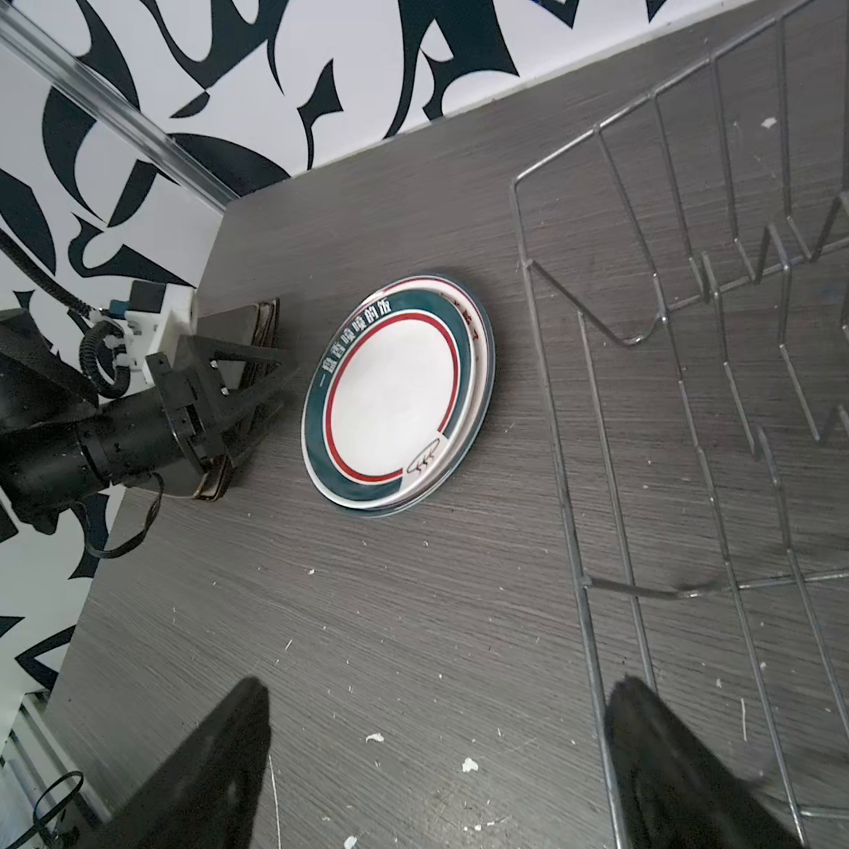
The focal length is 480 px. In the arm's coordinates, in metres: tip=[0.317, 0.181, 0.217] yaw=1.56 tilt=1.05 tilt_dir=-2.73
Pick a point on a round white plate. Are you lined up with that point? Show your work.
Round white plate: at (400, 383)
Where the gripper would land, going straight down: (662, 682)
Error right in the image ≈ -0.166 m
Error up in the image ≈ 0.214 m
Image right, in the arm's axes = (cos(yaw), sin(yaw)) = (cos(1.56), sin(1.56)) = (0.011, 1.000)
Image up, in the arm's axes = (-sin(yaw), cos(yaw)) = (-1.000, 0.011)
Move = error right * image right + error up * image up = -0.166 * (0.011, 1.000) + 0.214 * (-1.000, 0.011) = (-0.216, -0.164) m
Goal = tip + move = (0.317, 0.181) + (-0.216, -0.164) = (0.101, 0.017) m
Length of the move = sqrt((-0.216)^2 + (-0.164)^2) = 0.271 m
Lined up (within 0.02 m)? 0.271 >= 0.02, so no
